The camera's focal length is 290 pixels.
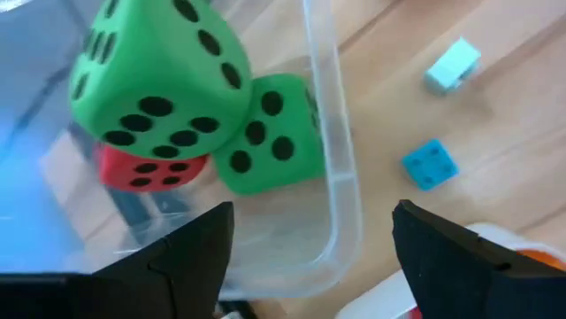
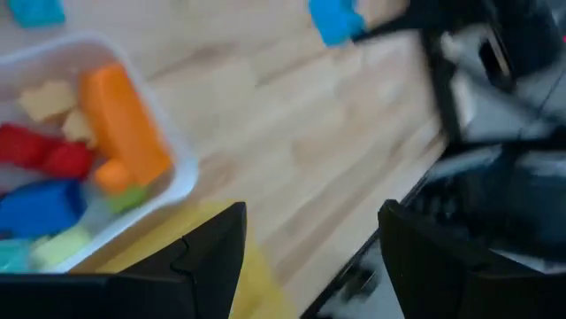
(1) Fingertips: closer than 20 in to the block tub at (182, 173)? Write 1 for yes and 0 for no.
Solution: 1
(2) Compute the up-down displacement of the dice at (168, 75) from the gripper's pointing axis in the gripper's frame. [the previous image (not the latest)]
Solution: 1.9 in up
